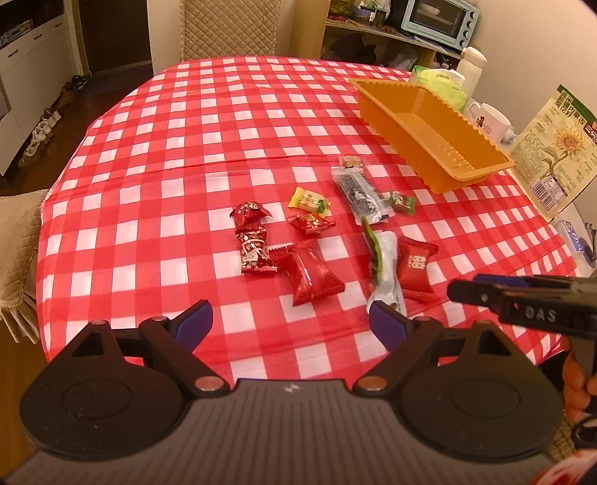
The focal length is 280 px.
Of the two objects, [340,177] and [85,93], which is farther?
[85,93]

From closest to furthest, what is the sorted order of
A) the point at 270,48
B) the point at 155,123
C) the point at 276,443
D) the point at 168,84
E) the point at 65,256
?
1. the point at 276,443
2. the point at 65,256
3. the point at 155,123
4. the point at 168,84
5. the point at 270,48

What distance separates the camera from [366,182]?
1.094 feet

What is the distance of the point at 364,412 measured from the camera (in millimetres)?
50

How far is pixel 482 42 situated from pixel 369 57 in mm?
668

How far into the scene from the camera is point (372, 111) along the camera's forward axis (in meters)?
0.425

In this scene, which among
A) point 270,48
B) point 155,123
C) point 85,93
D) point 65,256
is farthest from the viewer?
point 85,93

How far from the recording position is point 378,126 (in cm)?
43.1

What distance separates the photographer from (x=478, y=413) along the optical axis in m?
0.041

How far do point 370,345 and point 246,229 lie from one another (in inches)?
6.58

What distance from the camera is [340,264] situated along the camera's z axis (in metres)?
0.287

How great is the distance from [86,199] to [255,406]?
357 mm

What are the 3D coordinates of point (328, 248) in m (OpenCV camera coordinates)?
(0.040, 0.014, 0.297)

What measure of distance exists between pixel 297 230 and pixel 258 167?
10.6cm

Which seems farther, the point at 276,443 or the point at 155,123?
the point at 155,123

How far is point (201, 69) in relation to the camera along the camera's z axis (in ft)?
1.766

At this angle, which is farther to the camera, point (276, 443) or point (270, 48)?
point (270, 48)

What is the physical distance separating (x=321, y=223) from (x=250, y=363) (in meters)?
0.154

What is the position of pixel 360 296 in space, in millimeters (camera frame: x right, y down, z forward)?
(69, 61, 267)

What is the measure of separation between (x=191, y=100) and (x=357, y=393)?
521 mm

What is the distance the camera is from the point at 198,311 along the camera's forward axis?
0.406 feet

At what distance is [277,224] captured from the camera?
0.306 metres

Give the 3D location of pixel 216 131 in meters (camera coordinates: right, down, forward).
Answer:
(-0.114, -0.159, 0.393)
